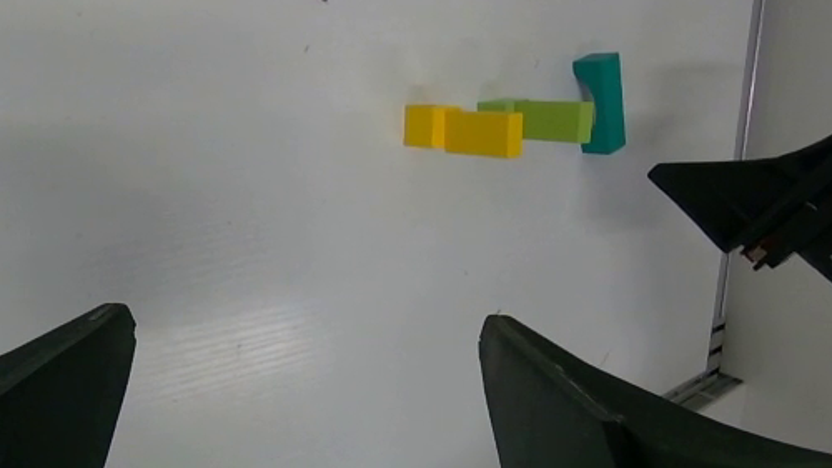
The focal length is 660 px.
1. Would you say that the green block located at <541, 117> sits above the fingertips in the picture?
Yes.
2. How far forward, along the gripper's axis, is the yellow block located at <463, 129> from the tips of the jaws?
22.1cm.
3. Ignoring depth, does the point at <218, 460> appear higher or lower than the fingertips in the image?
Lower.
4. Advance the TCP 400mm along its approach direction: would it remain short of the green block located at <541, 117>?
No.
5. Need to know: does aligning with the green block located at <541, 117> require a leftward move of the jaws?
No.
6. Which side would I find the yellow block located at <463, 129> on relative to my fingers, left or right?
Right.
